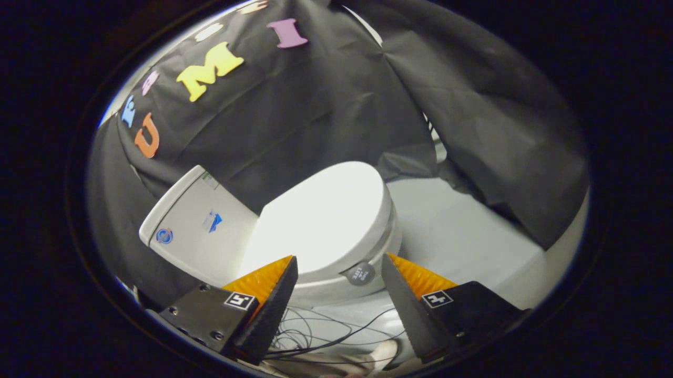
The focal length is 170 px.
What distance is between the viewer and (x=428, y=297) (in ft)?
0.221

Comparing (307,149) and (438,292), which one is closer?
(438,292)

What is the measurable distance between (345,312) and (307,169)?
0.928m

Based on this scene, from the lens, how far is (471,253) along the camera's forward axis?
0.426 m

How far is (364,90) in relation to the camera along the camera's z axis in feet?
2.321

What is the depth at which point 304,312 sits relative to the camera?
506mm

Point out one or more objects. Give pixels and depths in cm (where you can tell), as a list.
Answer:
- tank (196,226)
- toilet lid (320,215)
- black cloth wall (315,105): 81.0 cm
- round dark sticker (360,273)
- toilet bowl (336,292)

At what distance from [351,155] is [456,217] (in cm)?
70.9

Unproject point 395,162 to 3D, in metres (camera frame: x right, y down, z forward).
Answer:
(0.321, -0.198, 0.965)

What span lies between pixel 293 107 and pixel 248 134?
0.310m

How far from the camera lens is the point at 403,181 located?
90.2cm

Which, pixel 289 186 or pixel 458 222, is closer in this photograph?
pixel 458 222

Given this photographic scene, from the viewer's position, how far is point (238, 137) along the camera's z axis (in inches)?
31.67

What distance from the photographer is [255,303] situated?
0.209 feet

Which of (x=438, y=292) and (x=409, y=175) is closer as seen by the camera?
(x=438, y=292)

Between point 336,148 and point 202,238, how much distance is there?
0.873 metres

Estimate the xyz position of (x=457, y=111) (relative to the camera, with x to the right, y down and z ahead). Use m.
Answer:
(0.394, -0.312, 0.408)

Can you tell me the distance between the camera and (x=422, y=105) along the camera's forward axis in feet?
1.760
